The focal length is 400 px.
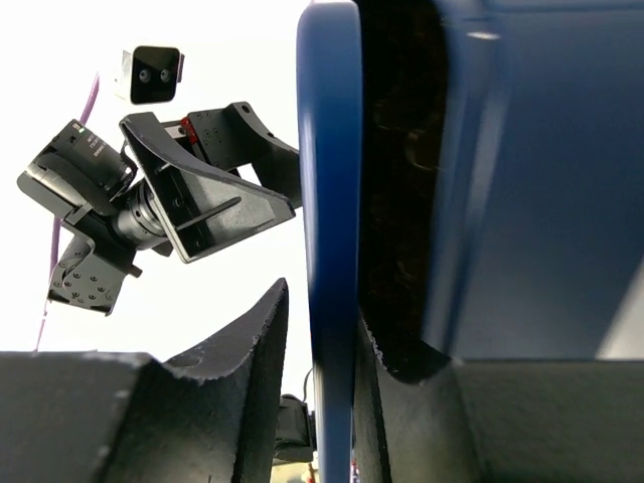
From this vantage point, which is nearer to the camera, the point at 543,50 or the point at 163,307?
the point at 543,50

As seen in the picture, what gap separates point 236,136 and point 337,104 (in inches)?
10.35

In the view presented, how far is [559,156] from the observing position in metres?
0.09

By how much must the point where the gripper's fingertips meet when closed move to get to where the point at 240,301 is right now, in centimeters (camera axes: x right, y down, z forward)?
(-18.4, 11.9, 74.4)

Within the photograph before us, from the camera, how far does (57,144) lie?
0.967 feet

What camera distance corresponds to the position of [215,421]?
5.5cm

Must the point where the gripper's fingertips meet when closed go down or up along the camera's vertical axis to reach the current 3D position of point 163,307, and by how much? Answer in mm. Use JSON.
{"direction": "down", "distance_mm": 129}

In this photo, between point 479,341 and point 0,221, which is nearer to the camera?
point 479,341

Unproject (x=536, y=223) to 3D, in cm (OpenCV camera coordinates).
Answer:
(5.4, -0.4, 9.8)

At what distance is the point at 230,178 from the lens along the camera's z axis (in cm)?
23.9

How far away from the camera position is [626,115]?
0.274 feet

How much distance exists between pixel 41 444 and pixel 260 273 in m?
0.86

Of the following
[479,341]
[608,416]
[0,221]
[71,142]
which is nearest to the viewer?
[608,416]

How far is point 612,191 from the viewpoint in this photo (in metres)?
0.09

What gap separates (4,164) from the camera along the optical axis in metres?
0.73

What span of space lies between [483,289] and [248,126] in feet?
0.85

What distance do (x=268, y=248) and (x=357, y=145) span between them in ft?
2.58

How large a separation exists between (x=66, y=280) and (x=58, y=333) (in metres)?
0.08

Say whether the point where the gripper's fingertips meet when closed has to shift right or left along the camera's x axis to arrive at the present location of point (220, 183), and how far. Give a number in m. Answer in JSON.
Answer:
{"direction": "left", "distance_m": 0.060}

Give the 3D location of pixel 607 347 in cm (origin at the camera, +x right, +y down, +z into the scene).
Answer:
(8.8, 3.3, 12.1)

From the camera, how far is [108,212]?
1.069 feet

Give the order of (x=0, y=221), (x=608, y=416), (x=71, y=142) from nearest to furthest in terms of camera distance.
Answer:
1. (x=608, y=416)
2. (x=71, y=142)
3. (x=0, y=221)

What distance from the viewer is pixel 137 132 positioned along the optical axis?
243 mm

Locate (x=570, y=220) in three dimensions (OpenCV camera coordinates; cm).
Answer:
(6.2, -0.5, 9.8)

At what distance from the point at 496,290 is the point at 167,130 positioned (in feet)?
0.83

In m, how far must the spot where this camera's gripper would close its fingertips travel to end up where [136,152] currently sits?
0.17

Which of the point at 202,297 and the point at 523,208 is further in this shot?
the point at 202,297
